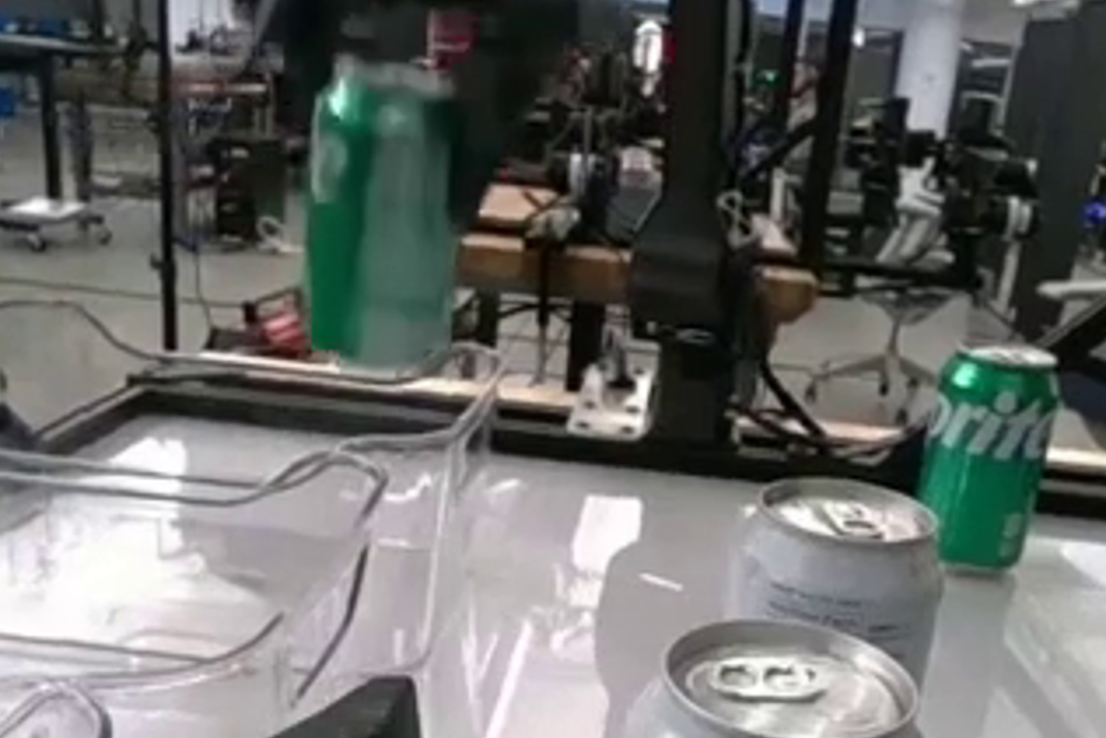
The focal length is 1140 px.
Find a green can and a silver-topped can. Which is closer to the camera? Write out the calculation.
Green can: pixel (999, 379), depth ≈ 62.2 cm
Silver-topped can: pixel (834, 550), depth ≈ 32.0 cm
Compare the depths: 32.0 < 62.2
Closer to the camera: silver-topped can
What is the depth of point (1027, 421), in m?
0.627
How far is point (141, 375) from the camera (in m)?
0.773
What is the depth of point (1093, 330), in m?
0.761
